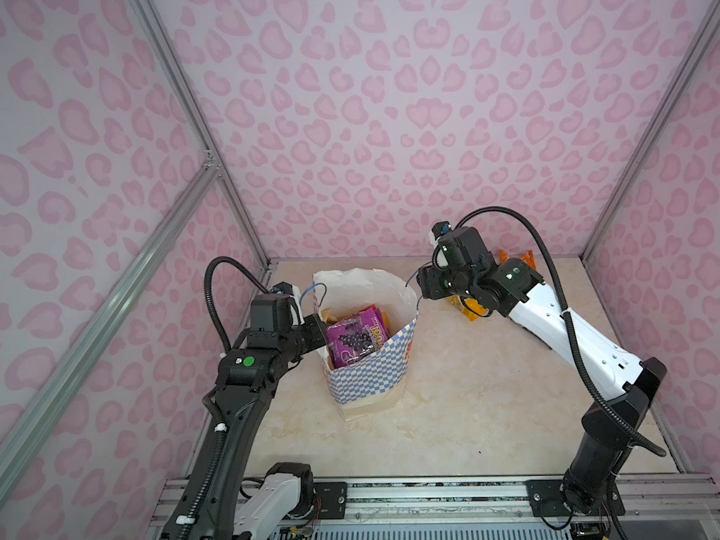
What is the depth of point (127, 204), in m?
0.678
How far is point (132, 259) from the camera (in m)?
0.686
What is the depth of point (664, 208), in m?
0.908
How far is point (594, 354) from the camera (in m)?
0.461
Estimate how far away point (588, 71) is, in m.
0.820
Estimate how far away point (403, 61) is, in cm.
79.7
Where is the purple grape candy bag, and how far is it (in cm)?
(348, 340), 79.6 cm
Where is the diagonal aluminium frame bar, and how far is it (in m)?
(69, 362), 0.535 m
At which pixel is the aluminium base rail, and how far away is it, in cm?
(376, 502), 76.0 cm
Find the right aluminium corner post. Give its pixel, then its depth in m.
(719, 9), 0.700 m
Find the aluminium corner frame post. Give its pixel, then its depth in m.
(174, 65), 0.757 m
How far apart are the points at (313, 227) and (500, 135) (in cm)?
65.4
